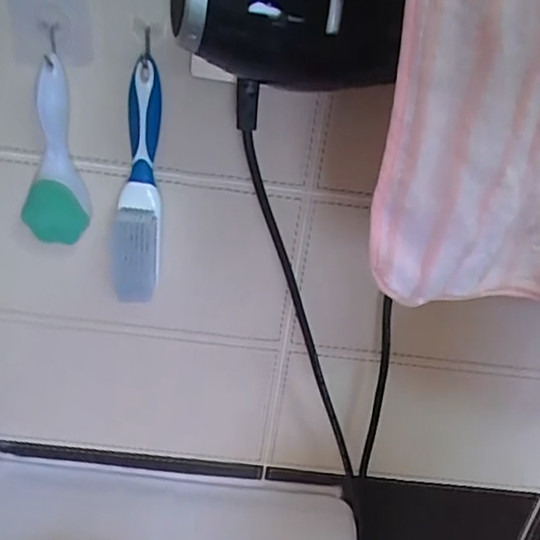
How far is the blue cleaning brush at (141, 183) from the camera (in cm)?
45.4
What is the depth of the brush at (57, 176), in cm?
44.9
